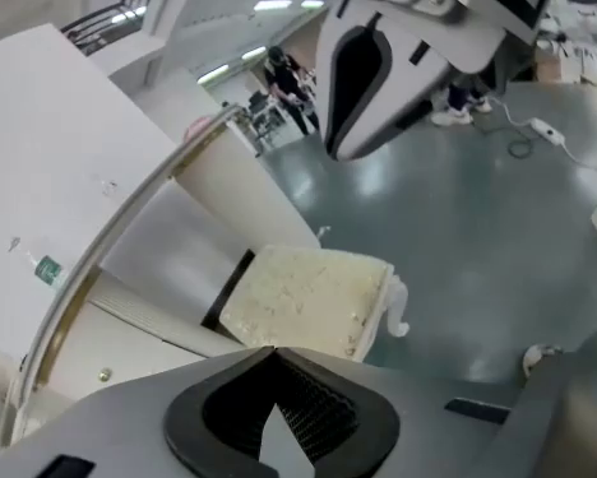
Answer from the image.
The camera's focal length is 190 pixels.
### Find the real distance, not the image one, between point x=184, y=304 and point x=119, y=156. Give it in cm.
Approximately 84.3 centimeters.

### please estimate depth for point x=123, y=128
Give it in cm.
Approximately 65.0 centimeters.

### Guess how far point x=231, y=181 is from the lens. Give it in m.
Approximately 0.626 meters.

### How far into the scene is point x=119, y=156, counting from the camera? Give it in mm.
Approximately 652 millimeters.

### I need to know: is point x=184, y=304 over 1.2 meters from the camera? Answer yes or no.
No.

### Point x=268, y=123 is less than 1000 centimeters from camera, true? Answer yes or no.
Yes.

